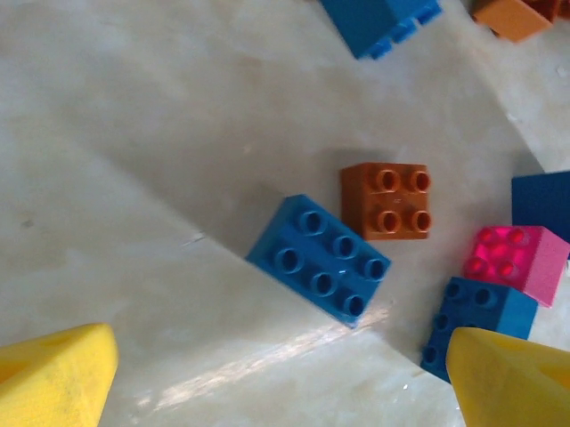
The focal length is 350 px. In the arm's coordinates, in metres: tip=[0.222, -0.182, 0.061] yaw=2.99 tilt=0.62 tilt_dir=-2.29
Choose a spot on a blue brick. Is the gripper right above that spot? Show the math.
Blue brick: pixel (369, 24)
Where the gripper would land: (237, 308)
Gap right in the image ≈ 0.048 m
Gap up in the image ≈ 0.115 m
Image right, in the arm's axes = (cos(yaw), sin(yaw)) = (cos(2.99), sin(2.99)) = (-0.989, 0.151)
Image up, in the arm's axes = (-sin(yaw), cos(yaw)) = (-0.151, -0.989)
Move = gap right × image right + gap up × image up = 0.048 × (-0.989, 0.151) + 0.115 × (-0.151, -0.989) = (-0.065, -0.106) m
Goal = tip + move = (0.222, -0.182) + (-0.065, -0.106) = (0.157, -0.288) m
Length of the move = √((-0.065)² + (-0.106)²) = 0.124 m
Lined up (within 0.02 m)? 0.124 ≥ 0.02, so no
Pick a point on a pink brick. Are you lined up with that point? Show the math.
Pink brick: pixel (523, 258)
Where the gripper would land: (237, 308)
Gap right in the image ≈ 0.123 m
Gap up in the image ≈ 0.019 m
Image right, in the arm's axes = (cos(yaw), sin(yaw)) = (cos(2.99), sin(2.99)) = (-0.989, 0.151)
Image up, in the arm's axes = (-sin(yaw), cos(yaw)) = (-0.151, -0.989)
Move = gap right × image right + gap up × image up = 0.123 × (-0.989, 0.151) + 0.019 × (-0.151, -0.989) = (-0.125, 0.000) m
Goal = tip + move = (0.222, -0.182) + (-0.125, 0.000) = (0.097, -0.182) m
Length of the move = √((-0.125)² + 0.000²) = 0.125 m
Lined up (within 0.02 m)? 0.125 ≥ 0.02, so no
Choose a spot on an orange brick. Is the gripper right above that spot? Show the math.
Orange brick: pixel (385, 195)
Where the gripper would land: (237, 308)
Gap right in the image ≈ 0.055 m
Gap up in the image ≈ 0.045 m
Image right, in the arm's axes = (cos(yaw), sin(yaw)) = (cos(2.99), sin(2.99)) = (-0.989, 0.151)
Image up, in the arm's axes = (-sin(yaw), cos(yaw)) = (-0.151, -0.989)
Move = gap right × image right + gap up × image up = 0.055 × (-0.989, 0.151) + 0.045 × (-0.151, -0.989) = (-0.061, -0.036) m
Goal = tip + move = (0.222, -0.182) + (-0.061, -0.036) = (0.161, -0.218) m
Length of the move = √((-0.061)² + (-0.036)²) = 0.071 m
Lined up (within 0.02 m)? 0.071 ≥ 0.02, so no
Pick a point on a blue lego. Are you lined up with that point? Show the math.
Blue lego: pixel (305, 248)
Where the gripper would land: (237, 308)
Gap right in the image ≈ 0.021 m
Gap up in the image ≈ 0.024 m
Image right, in the arm's axes = (cos(yaw), sin(yaw)) = (cos(2.99), sin(2.99)) = (-0.989, 0.151)
Image up, in the arm's axes = (-sin(yaw), cos(yaw)) = (-0.151, -0.989)
Move = gap right × image right + gap up × image up = 0.021 × (-0.989, 0.151) + 0.024 × (-0.151, -0.989) = (-0.024, -0.021) m
Goal = tip + move = (0.222, -0.182) + (-0.024, -0.021) = (0.198, -0.203) m
Length of the move = √((-0.024)² + (-0.021)²) = 0.032 m
Lined up (within 0.02 m)? 0.032 ≥ 0.02, so no
